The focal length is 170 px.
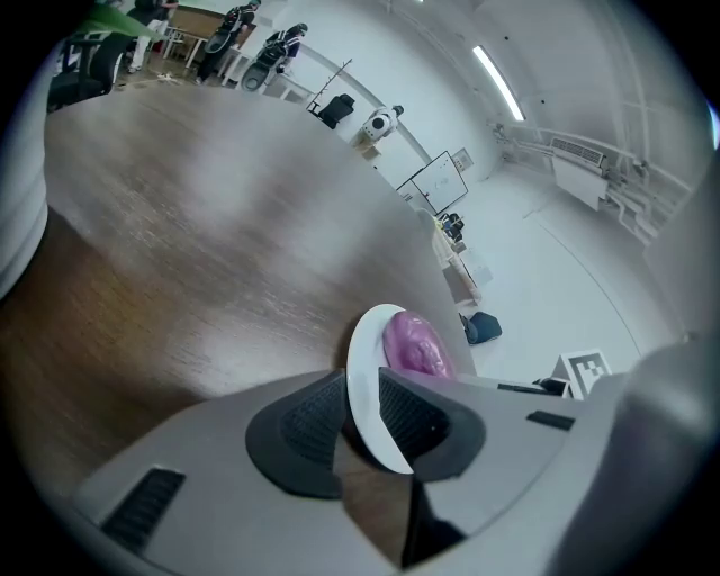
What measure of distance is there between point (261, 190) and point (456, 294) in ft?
8.835

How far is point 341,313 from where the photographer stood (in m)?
0.143

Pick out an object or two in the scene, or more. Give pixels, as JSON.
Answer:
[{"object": "eggplant", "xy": [415, 344]}]

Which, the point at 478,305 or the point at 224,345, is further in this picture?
the point at 478,305

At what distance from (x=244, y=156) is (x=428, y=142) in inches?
165.75

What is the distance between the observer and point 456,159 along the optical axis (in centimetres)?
294.3

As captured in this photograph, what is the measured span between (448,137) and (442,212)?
165.6 cm

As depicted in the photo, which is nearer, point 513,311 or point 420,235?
point 420,235

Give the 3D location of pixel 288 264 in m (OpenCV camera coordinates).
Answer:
(-0.058, -0.017, 0.127)

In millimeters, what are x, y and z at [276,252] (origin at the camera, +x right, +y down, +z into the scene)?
(-67, -27, 124)

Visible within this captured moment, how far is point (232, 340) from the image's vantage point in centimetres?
7.7

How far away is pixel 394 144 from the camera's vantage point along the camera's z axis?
9.614 ft

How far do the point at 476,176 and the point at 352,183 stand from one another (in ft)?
14.796

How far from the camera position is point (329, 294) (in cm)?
14.4

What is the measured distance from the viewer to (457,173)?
281.5 cm

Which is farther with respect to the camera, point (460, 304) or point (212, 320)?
point (460, 304)

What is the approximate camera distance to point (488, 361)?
63.85 inches

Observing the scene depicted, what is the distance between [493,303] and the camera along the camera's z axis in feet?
6.337
